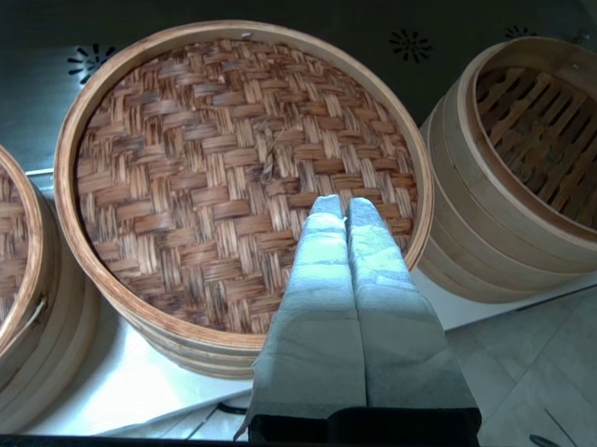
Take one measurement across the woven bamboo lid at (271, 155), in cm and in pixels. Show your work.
True size ~ 26.4 cm
Edges: (78, 257), (392, 93)
Size in the image = sqrt((392 - 78)**2 + (257 - 93)**2) = 354 px
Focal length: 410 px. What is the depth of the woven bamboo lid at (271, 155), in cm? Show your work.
Distance = focal length * true size / size in the image = 410 * 26.4 / 354 = 30.6 cm
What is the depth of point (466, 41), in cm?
70.5
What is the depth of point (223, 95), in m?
0.309
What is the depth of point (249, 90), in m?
0.315
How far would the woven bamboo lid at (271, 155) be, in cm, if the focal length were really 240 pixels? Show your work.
Distance = focal length * true size / size in the image = 240 * 26.4 / 354 = 17.9 cm
